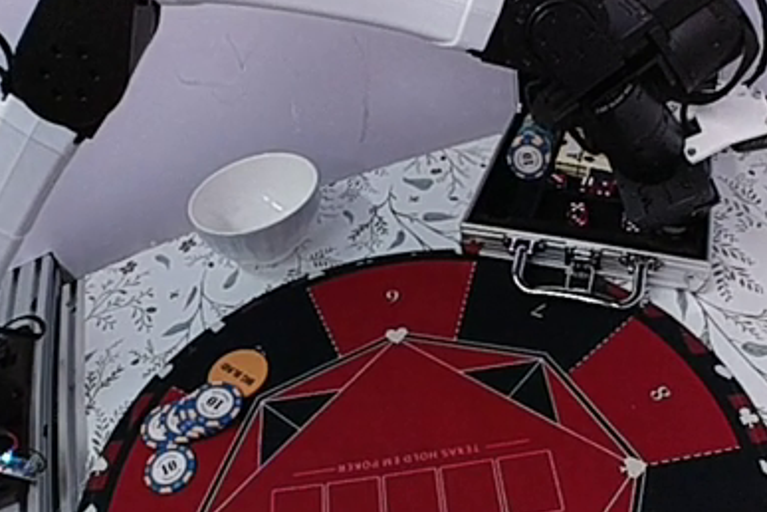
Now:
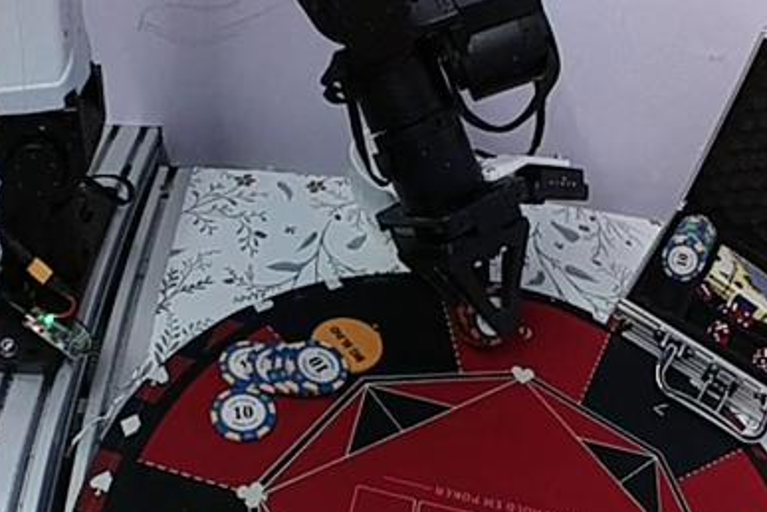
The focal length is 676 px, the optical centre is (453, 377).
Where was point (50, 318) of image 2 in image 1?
[7, 455]
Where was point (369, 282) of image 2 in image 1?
[247, 311]
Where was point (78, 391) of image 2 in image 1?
[51, 503]
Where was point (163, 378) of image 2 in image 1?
[103, 465]
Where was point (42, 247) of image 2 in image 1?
out of view
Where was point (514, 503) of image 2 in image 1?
[410, 453]
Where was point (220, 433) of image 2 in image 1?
[156, 491]
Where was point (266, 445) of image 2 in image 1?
[193, 486]
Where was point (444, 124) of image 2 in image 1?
moved
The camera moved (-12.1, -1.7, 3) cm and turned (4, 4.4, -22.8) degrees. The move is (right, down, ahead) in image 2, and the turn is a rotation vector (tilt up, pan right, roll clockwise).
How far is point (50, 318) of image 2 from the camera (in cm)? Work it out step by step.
Same point in image 1: (7, 455)
Lens distortion: too large to triangulate
Depth ≈ 38.1 cm
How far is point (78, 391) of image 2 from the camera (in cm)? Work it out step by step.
Same point in image 1: (51, 503)
Lens distortion: too large to triangulate
Depth ≈ 38.1 cm
